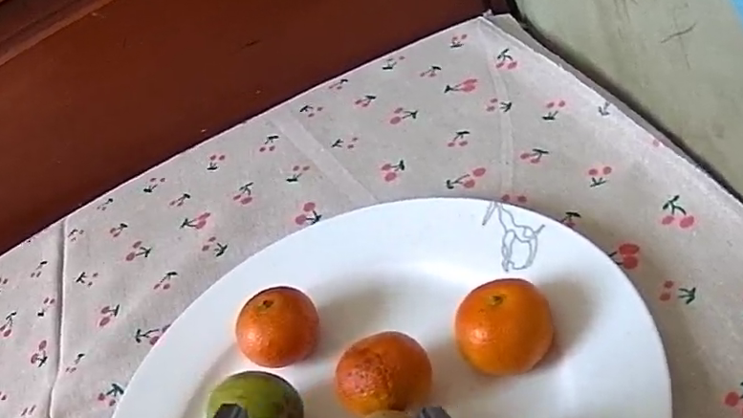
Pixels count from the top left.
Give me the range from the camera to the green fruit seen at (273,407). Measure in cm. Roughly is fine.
It's 23 centimeters away.

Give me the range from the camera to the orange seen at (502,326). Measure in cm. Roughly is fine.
It's 21 centimeters away.

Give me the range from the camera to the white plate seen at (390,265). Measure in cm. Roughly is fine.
It's 28 centimeters away.

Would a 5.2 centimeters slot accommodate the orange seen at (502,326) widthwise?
Yes.

